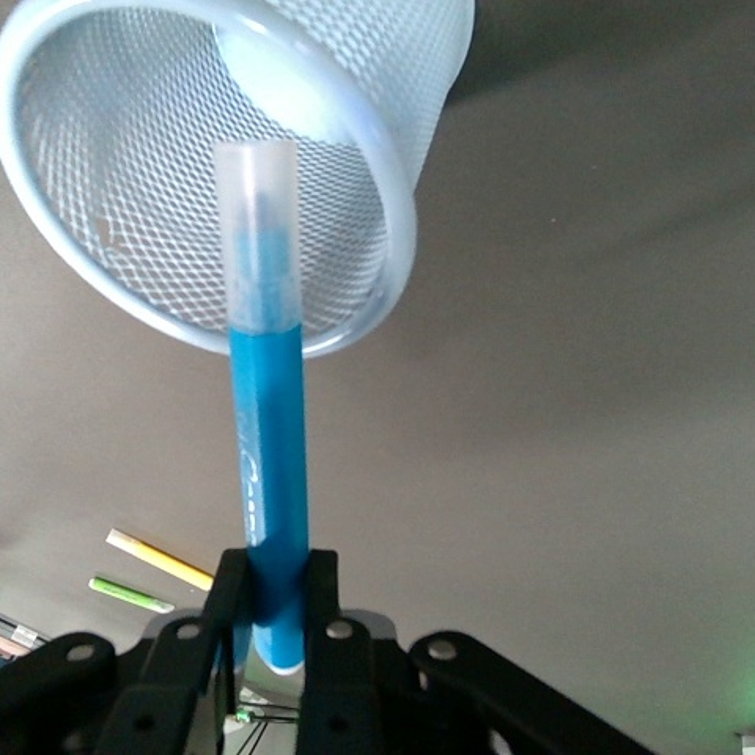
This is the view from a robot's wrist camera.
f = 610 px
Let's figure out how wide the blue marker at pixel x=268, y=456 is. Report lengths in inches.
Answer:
Something like 0.6 inches.
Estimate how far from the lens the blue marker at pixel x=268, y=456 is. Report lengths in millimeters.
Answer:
Looks like 130 millimeters.
